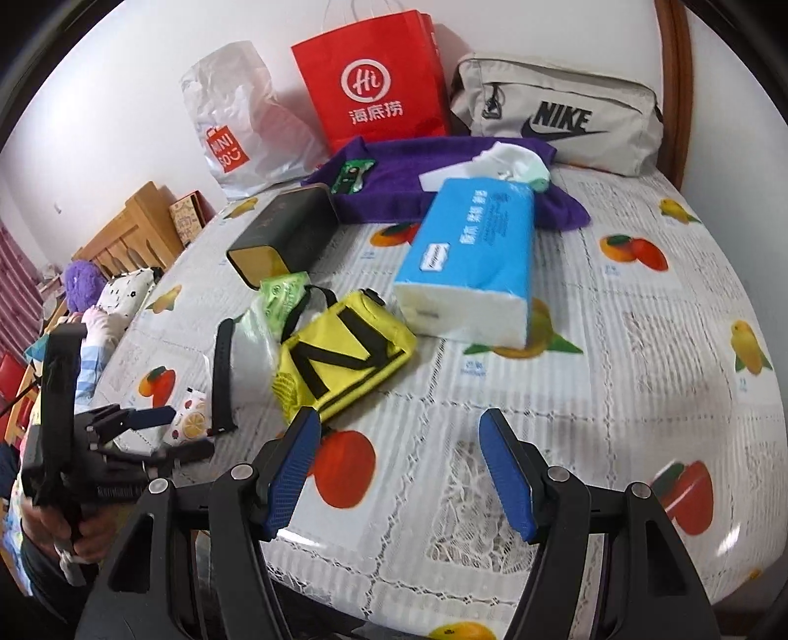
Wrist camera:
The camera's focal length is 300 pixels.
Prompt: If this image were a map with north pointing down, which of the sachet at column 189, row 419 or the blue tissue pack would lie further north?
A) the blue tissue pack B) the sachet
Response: B)

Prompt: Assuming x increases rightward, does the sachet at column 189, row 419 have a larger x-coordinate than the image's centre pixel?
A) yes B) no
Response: B)

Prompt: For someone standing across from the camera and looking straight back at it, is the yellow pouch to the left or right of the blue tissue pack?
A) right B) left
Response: A)

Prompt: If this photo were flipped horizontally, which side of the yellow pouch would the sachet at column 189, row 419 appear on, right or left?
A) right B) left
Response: A)

